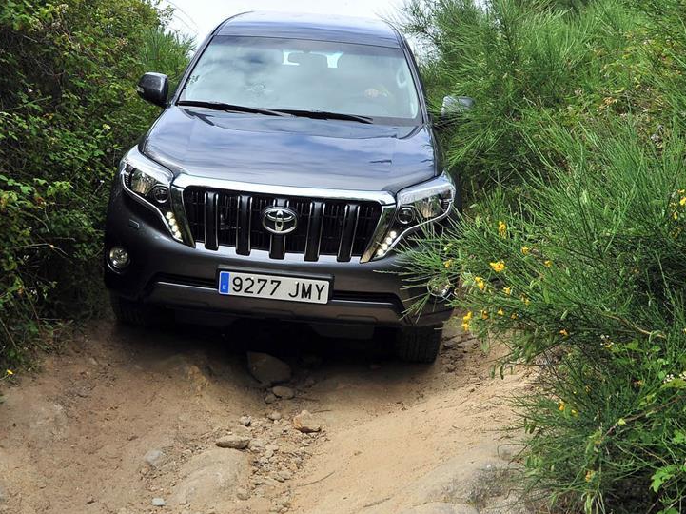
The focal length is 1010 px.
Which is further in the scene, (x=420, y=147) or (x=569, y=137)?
(x=420, y=147)

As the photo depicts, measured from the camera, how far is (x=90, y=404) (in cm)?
508

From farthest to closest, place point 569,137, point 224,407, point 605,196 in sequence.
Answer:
point 224,407 > point 569,137 > point 605,196

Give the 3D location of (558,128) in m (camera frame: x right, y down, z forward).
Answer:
(0.93, -0.55, 4.45)

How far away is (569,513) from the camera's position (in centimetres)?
355

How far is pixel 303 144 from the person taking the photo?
5628 millimetres

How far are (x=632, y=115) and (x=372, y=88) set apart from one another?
7.00 feet

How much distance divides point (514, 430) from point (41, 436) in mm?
2162

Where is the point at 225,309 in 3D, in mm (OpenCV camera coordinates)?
(-603, 270, 5127)

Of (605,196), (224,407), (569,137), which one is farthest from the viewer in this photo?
(224,407)

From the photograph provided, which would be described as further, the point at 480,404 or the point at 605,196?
the point at 480,404

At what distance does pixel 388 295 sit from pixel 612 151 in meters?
1.73

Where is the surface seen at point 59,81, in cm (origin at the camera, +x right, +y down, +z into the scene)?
(-176, -109, 613)

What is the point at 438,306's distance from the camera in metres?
5.38

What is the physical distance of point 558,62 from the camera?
7.98 metres

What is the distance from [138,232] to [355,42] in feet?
8.40

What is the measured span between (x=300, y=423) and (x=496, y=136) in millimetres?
3548

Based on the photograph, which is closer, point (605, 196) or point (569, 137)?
point (605, 196)

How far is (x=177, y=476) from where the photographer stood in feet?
15.1

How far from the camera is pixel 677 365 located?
127 inches

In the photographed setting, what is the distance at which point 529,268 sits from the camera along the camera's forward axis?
12.4ft

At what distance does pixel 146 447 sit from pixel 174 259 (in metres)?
0.95

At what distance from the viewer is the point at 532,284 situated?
3.49m
